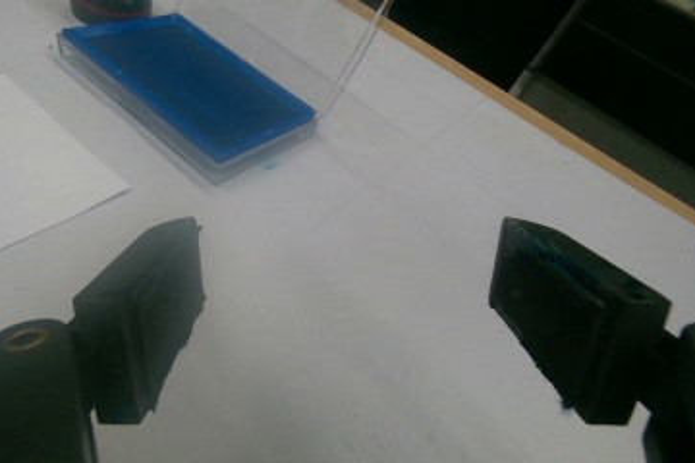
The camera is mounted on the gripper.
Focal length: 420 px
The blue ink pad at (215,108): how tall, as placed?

1.6 centimeters

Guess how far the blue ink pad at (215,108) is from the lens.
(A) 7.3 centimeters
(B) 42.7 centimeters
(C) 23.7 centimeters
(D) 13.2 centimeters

(C)

